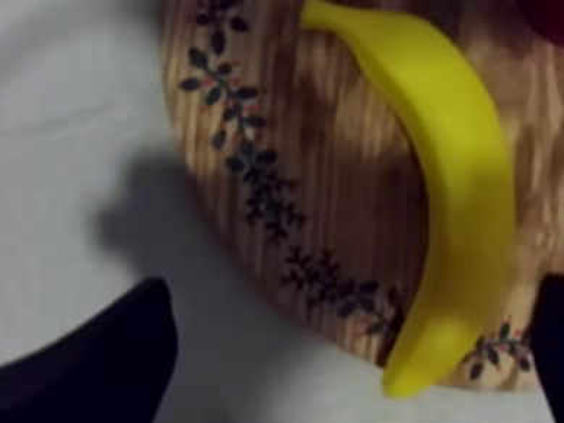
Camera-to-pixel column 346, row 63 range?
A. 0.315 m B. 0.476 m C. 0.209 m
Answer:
C.
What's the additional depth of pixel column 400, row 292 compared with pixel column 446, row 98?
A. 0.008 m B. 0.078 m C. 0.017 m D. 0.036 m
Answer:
D.
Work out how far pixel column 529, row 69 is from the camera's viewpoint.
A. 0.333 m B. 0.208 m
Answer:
B.
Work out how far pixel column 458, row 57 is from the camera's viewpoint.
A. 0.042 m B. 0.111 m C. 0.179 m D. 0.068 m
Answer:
C.
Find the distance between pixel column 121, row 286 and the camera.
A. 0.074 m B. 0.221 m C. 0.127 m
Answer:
B.
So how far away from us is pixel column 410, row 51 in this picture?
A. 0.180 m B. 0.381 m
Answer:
A.
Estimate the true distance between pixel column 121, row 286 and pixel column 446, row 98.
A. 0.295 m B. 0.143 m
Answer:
B.
